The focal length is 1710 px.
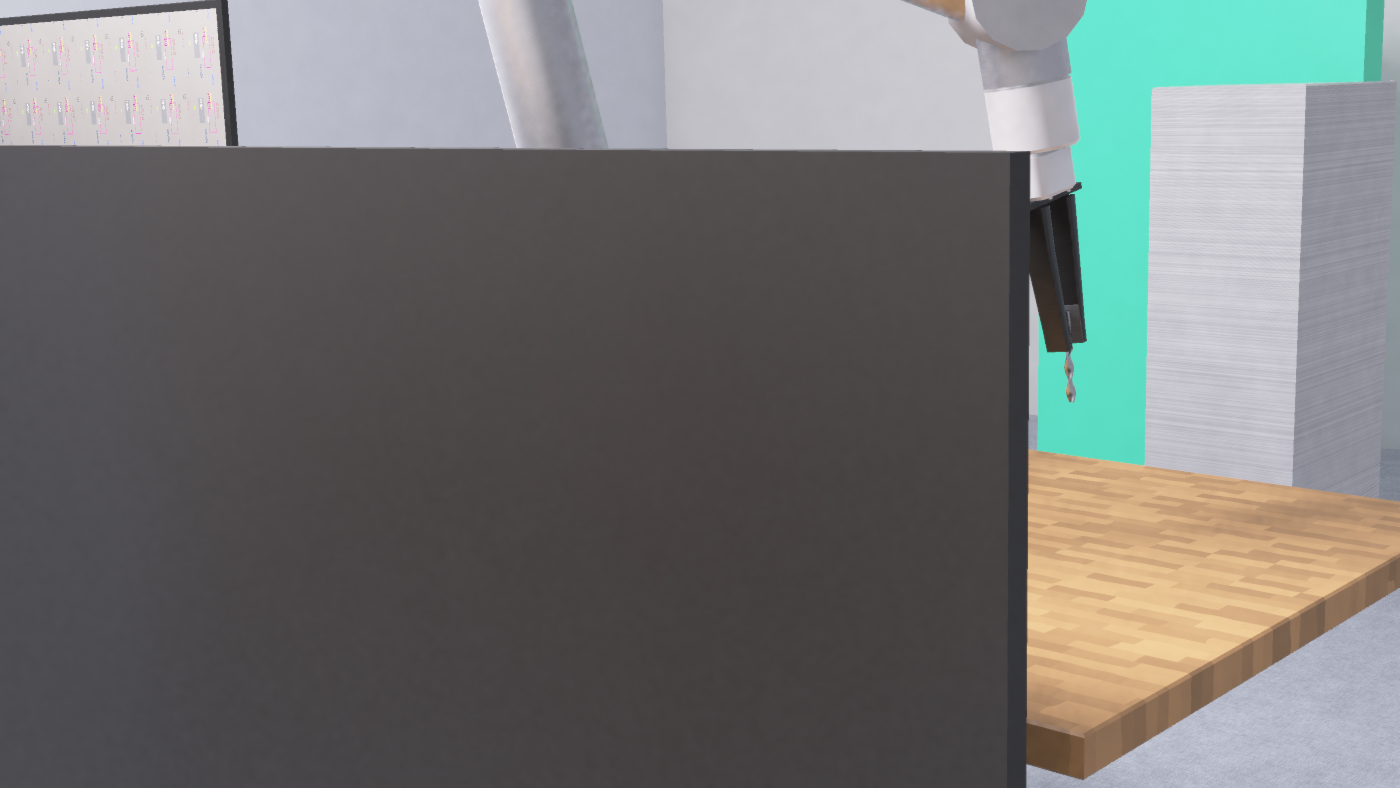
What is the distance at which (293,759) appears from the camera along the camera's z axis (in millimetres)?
1451

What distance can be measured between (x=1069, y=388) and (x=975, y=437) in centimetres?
52.1

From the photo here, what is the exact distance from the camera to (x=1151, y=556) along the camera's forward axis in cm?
140.6

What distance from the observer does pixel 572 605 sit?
1.176m

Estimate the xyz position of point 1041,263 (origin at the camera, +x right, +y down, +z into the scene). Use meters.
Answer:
(0.276, -0.106, 1.385)

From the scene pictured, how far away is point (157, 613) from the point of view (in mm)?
1572

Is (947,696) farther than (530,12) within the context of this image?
No

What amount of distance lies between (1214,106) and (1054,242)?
203.2 cm

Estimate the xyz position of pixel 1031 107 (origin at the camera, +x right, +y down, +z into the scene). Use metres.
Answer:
(0.261, -0.226, 1.349)

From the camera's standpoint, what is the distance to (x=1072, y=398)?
4.672ft

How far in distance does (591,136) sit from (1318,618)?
26.13 inches

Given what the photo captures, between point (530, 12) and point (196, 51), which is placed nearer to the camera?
point (530, 12)

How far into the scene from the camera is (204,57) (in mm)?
1756

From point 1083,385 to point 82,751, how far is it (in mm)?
2656

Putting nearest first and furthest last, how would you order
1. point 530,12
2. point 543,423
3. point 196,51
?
point 543,423 → point 530,12 → point 196,51

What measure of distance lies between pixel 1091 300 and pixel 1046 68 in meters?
2.568

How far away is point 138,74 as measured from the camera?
72.09 inches

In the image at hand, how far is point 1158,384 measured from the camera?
3452 millimetres

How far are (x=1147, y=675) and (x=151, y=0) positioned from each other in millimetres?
3558

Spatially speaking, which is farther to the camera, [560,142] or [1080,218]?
[1080,218]

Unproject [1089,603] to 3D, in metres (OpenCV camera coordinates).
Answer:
(0.293, 0.157, 1.286)

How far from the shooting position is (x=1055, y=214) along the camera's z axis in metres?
1.415

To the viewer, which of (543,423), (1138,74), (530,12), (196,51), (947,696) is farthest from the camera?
(1138,74)
